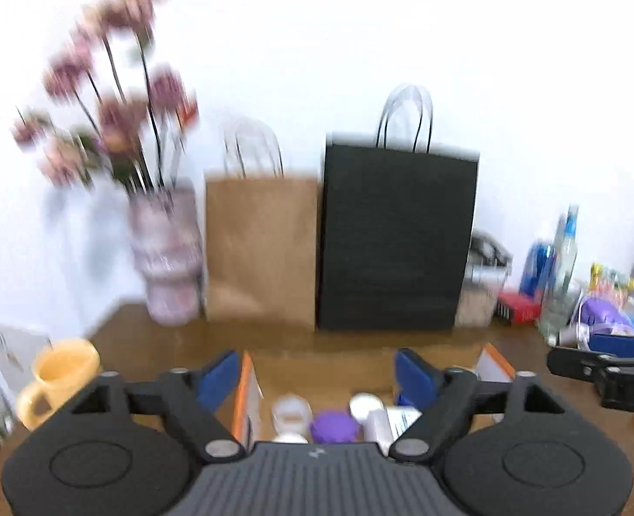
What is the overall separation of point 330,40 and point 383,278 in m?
0.449

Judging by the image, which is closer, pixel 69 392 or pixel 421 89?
pixel 69 392

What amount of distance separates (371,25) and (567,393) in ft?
2.421

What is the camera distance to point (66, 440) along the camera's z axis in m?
0.046

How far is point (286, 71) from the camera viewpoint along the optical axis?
520 millimetres

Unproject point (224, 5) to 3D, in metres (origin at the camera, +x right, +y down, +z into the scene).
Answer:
(-0.178, -0.492, 0.466)

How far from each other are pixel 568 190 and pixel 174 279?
34.98 inches

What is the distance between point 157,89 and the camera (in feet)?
1.154

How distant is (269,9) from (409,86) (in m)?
0.307

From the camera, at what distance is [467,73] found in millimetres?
521

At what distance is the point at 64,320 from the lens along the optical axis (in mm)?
670

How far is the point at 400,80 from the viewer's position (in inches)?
20.86

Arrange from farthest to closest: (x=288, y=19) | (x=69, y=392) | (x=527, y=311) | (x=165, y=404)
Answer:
1. (x=527, y=311)
2. (x=288, y=19)
3. (x=69, y=392)
4. (x=165, y=404)

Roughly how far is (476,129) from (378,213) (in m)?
0.299

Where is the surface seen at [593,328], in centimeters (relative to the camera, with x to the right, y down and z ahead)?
(54.5, 13.0, 45.1)

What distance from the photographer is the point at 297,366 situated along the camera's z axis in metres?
0.384

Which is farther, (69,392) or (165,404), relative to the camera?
(69,392)

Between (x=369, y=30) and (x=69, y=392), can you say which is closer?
(x=69, y=392)

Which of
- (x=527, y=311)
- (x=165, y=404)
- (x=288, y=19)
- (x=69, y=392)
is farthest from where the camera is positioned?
(x=527, y=311)

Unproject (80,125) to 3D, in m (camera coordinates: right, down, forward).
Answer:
(-0.511, -0.295, 0.519)

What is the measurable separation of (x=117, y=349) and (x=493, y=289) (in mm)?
698

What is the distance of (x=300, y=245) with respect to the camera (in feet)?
1.810

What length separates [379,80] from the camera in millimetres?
530
